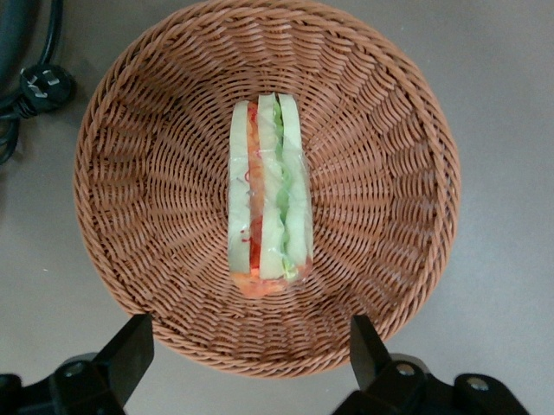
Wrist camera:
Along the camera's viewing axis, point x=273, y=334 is 300 millimeters out.
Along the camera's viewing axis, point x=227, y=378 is 352 millimeters out.
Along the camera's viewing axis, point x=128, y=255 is 293 millimeters out.
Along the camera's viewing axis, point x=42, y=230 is 337 millimeters out.
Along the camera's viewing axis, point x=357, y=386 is 337 millimeters out.
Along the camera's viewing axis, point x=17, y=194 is 331 millimeters out.
